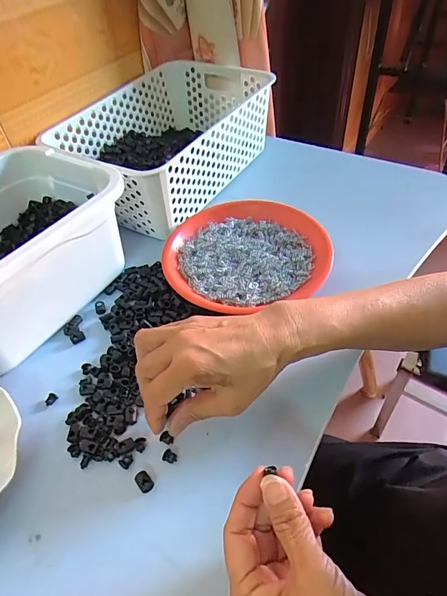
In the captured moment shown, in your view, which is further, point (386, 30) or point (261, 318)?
point (386, 30)

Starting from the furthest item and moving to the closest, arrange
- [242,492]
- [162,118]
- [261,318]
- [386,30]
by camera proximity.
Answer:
1. [386,30]
2. [162,118]
3. [261,318]
4. [242,492]

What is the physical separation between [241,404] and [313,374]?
0.307 ft

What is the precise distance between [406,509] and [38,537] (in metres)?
0.300

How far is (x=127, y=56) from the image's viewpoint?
603 mm

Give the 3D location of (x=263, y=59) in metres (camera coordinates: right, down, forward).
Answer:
(0.065, -0.385, 0.649)

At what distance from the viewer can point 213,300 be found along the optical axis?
0.438 m

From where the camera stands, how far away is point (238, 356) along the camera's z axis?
0.306 metres

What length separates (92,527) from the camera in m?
0.303

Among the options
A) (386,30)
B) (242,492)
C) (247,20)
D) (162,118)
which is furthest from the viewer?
(386,30)

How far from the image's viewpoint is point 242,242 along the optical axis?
1.645 feet

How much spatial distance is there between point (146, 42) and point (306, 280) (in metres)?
0.448

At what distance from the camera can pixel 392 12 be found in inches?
45.15

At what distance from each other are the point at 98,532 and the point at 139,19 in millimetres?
641

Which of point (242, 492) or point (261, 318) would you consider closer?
point (242, 492)

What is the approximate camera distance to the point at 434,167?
65.71 inches

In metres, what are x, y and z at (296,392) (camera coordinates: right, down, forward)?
(0.067, 0.087, 0.369)

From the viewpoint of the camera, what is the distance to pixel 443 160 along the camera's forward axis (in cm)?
162.3

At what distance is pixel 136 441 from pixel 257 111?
469 mm

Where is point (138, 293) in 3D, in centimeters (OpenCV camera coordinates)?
(-9.8, -0.5, 46.7)

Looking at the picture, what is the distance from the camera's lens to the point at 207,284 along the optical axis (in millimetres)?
456

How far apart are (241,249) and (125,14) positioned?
378 mm

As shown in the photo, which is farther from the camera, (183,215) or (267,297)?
(183,215)
